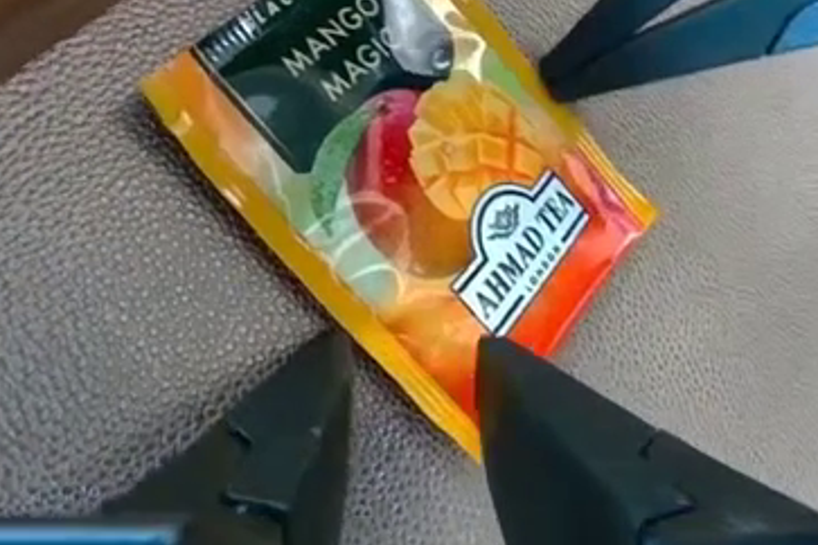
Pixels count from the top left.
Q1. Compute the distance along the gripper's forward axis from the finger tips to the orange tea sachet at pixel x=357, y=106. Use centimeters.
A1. 2.4 cm

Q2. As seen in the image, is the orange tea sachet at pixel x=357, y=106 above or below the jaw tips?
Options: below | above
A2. above

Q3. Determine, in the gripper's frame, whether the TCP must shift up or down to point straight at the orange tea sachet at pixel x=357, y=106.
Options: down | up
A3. up

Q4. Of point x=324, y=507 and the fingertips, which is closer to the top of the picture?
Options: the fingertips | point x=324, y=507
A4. the fingertips

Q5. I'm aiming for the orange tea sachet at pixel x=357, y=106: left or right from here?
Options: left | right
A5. left

